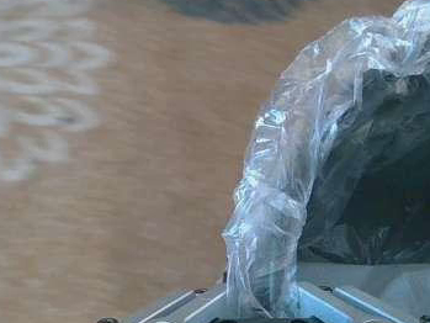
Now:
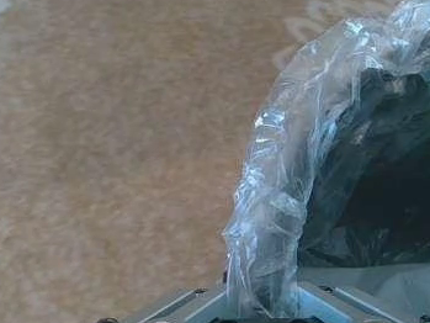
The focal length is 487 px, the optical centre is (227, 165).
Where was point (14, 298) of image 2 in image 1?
out of view
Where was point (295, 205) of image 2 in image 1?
moved
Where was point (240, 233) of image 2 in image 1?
moved
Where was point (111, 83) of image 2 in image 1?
[180, 212]
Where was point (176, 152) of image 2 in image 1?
hidden
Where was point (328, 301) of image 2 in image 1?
moved
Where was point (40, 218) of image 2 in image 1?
out of view
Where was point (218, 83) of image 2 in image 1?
hidden
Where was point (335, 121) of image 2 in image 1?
moved
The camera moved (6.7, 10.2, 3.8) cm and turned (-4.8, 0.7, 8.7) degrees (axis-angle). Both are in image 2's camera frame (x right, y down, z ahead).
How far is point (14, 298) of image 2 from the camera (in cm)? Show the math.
In image 1: out of view, so can't triangulate
Depth by eye ≈ 41.2 cm
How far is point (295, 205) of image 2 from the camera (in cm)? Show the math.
In image 1: it moved, so can't triangulate
Depth by eye ≈ 15.8 cm
